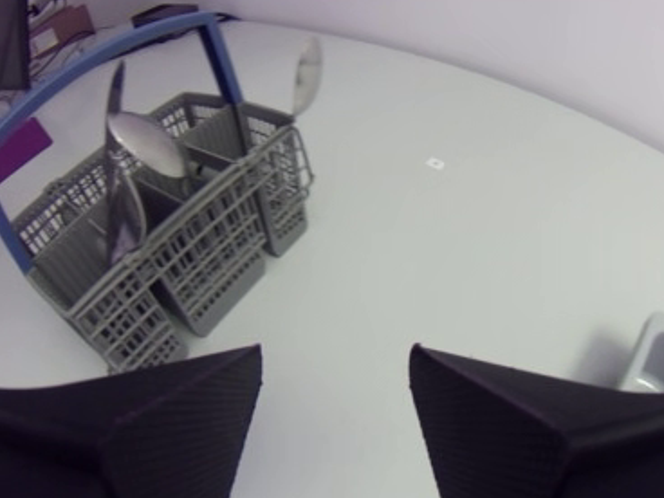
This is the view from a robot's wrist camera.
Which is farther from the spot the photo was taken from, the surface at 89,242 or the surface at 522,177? the surface at 522,177
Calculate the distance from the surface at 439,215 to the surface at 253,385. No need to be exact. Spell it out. three hundred fourteen millimetres
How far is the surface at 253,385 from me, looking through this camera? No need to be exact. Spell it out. one hundred nine millimetres
